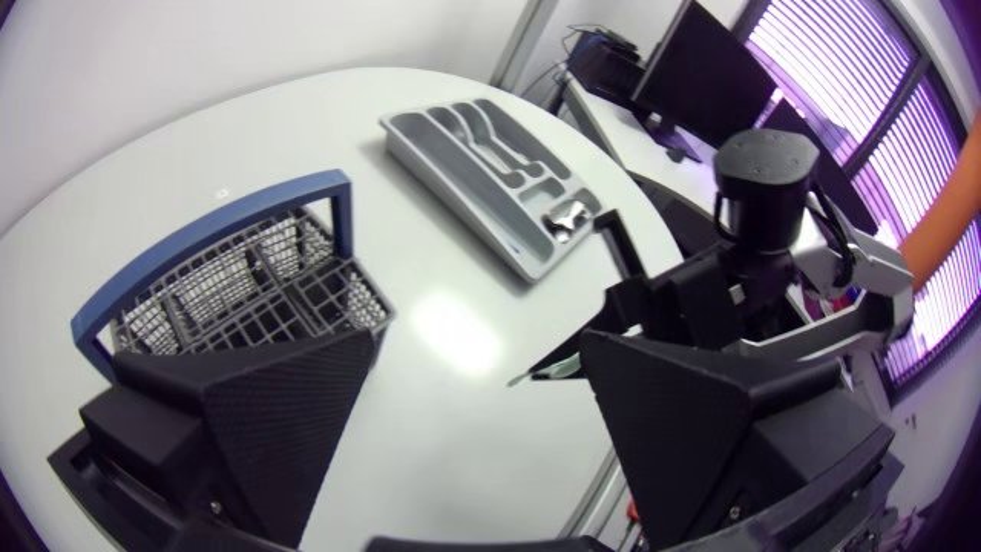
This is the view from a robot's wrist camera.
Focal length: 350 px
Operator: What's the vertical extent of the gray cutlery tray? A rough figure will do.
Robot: I'd say 6 cm.
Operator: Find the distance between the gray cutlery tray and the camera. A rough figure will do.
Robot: Close to 54 cm.
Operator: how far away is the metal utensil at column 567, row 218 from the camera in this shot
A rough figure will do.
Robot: Its depth is about 60 cm.
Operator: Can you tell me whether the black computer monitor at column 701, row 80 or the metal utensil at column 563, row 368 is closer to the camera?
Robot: The metal utensil is the nearer one.
